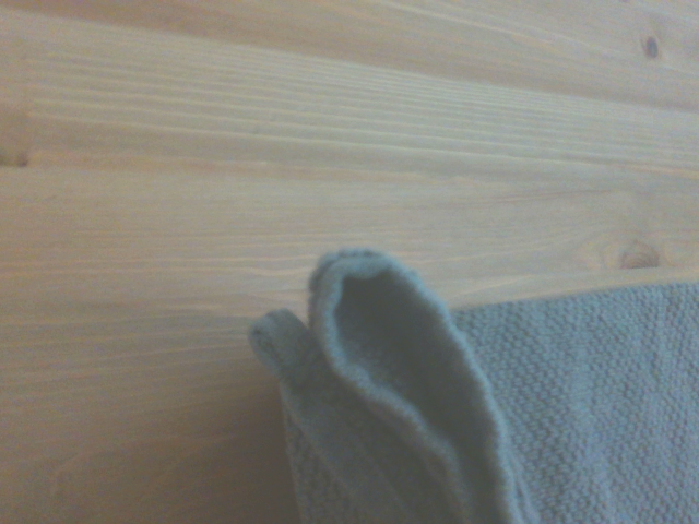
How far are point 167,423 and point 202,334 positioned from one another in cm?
3.3

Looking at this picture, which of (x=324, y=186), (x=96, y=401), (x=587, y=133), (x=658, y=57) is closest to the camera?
(x=96, y=401)

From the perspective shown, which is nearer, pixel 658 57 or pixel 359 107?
pixel 359 107

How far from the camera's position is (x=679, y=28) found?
1.559ft

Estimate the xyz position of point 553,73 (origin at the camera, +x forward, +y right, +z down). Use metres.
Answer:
(0.385, 0.119, -0.114)

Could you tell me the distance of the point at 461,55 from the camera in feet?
1.148

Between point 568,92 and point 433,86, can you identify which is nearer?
point 433,86

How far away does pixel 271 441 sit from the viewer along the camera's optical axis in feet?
0.784

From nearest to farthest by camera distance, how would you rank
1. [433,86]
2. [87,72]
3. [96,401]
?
[96,401] < [87,72] < [433,86]

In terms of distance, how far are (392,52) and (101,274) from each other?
0.181 meters

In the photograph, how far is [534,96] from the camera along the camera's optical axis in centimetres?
37.1

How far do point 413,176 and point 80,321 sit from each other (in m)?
0.161

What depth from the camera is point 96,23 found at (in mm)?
251

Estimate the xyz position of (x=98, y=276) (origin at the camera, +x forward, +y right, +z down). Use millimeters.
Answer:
(225, -84, 2)

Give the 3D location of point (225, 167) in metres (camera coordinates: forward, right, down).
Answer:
(0.261, -0.048, -0.040)

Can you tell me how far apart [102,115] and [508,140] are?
20.5 cm

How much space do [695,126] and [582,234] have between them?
0.159 meters

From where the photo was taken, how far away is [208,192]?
254mm

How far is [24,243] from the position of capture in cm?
21.7

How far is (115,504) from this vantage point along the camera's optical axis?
0.687 feet

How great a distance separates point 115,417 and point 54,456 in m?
0.021

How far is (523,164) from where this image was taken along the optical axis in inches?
13.77

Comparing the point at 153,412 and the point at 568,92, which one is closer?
the point at 153,412
